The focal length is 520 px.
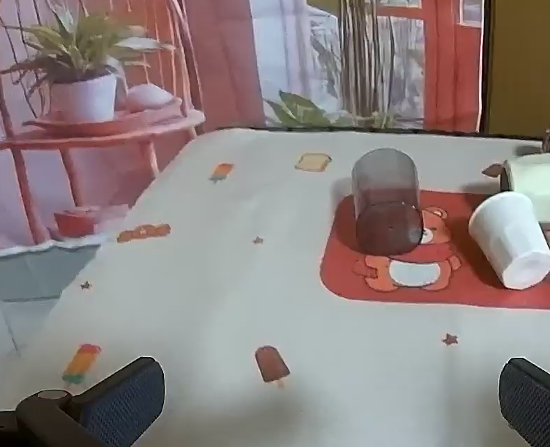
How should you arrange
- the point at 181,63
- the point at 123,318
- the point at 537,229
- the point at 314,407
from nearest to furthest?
1. the point at 314,407
2. the point at 537,229
3. the point at 123,318
4. the point at 181,63

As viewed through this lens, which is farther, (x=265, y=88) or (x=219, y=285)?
(x=265, y=88)

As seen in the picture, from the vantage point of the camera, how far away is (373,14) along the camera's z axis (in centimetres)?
67.6

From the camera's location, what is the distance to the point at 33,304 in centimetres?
117.9

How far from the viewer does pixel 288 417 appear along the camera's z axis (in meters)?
0.331

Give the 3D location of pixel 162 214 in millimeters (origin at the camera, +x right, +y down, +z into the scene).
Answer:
(-121, -10, 554)

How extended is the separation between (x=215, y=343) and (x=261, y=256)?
108 mm

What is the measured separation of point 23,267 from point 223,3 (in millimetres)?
763

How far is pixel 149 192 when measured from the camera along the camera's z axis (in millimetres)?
597

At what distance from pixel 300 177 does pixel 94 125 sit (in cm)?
42.8

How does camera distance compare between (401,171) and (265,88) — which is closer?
(401,171)

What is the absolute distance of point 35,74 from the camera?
2.558ft

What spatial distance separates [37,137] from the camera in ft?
2.798

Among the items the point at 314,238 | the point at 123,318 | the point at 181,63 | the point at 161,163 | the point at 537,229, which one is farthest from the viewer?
the point at 161,163

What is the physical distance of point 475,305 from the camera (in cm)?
38.9

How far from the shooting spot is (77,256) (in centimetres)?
105.4

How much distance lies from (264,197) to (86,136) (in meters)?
0.441

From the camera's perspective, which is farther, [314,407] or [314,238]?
[314,238]

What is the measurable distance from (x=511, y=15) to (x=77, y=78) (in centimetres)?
66.0

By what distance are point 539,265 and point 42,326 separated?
1.411 ft

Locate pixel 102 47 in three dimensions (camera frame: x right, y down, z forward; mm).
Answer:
(-270, -270, 744)

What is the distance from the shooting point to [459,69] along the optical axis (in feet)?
2.317

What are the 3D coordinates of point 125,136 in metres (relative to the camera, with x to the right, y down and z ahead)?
(-0.250, -0.145, 0.836)
